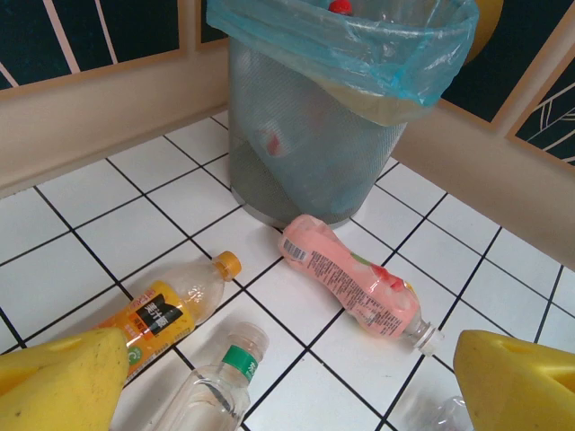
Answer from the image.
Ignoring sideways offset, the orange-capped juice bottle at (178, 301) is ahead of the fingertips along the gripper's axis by 7.6 in.
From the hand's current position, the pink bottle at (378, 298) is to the right.
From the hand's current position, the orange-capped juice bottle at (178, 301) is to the left.
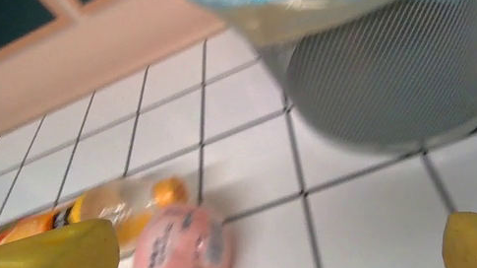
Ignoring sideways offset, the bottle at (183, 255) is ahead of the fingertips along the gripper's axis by 4.6 in.
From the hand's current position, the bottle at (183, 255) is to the left.
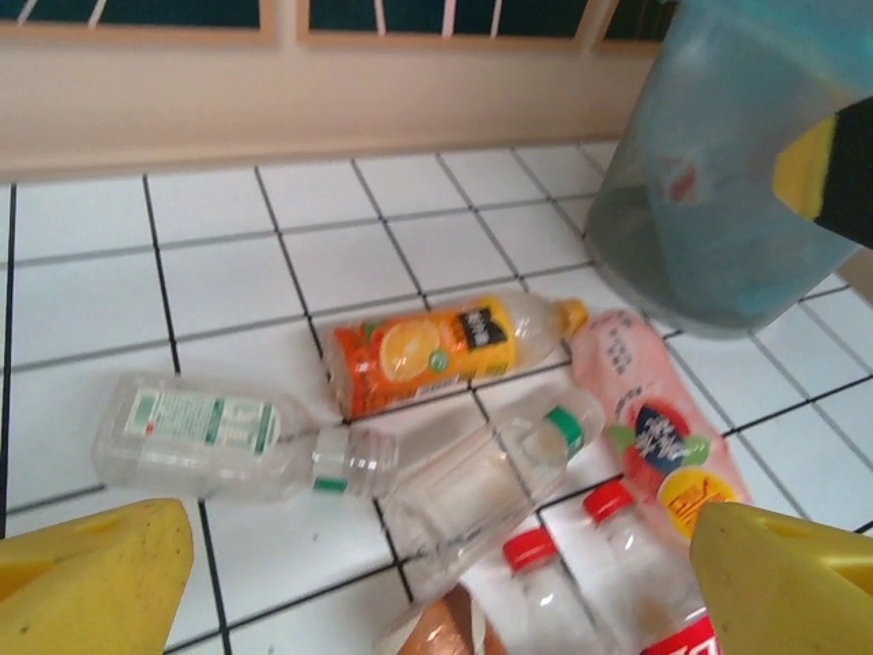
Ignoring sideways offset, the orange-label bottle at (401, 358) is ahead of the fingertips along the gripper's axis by 9.3 in.
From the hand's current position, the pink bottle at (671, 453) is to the right.
